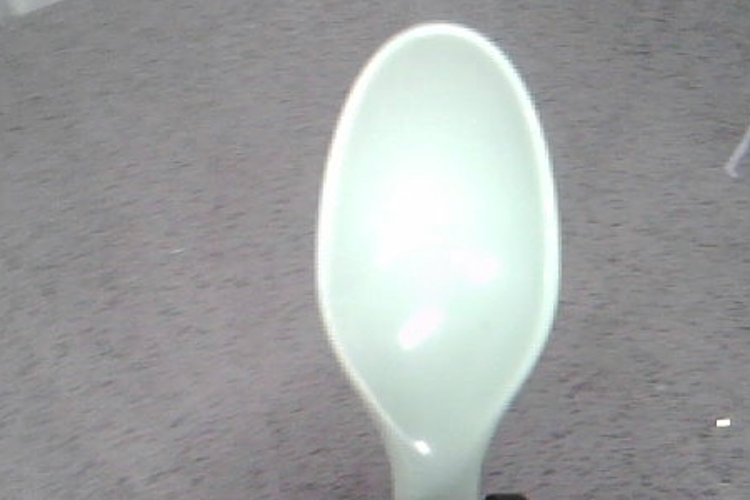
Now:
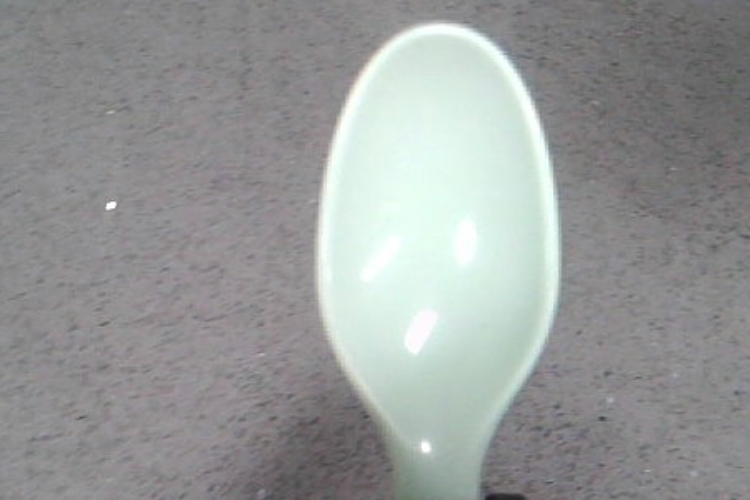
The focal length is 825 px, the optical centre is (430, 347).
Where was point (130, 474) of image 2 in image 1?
[642, 347]
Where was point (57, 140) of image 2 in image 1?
[589, 64]
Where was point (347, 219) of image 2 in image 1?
moved
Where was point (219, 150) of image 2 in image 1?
[724, 105]
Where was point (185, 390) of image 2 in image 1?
[690, 294]
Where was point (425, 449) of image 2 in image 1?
moved
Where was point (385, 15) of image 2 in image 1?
out of view
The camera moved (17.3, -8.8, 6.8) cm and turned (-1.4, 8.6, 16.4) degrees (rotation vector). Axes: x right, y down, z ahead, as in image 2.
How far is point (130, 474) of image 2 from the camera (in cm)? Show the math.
In image 1: (642, 347)
Lens distortion: small
Corrected for the turn = (642, 347) rotated by (1.4, -8.6, -16.4) degrees = (505, 286)
Shift in x = 505 − 130 = 375 px
Pixels from centre = 505 − 430 = 75 px
Depth = (focal length × move right − pixels from centre × move ahead) ÷ shift = (825 × 17.3 − 75 × 6.8) ÷ 375 = (14272.5 − 510) ÷ 375 = 13762.5 ÷ 375 = 36.7 cm
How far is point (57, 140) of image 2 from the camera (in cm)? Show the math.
In image 1: (589, 64)
Lens distortion: small
Corrected for the turn = (589, 64) rotated by (1.4, -8.6, -16.4) degrees = (377, 29)
Shift in x = 377 − 57 = 320 px
Pixels from centre = 377 − 430 = -53 px
Depth = (focal length × move right − pixels from centre × move ahead) ÷ shift = (825 × 17.3 − (-53) × 6.8) ÷ 320 = (14272.5 − (-360.4)) ÷ 320 = 14632.9 ÷ 320 = 45.7 cm
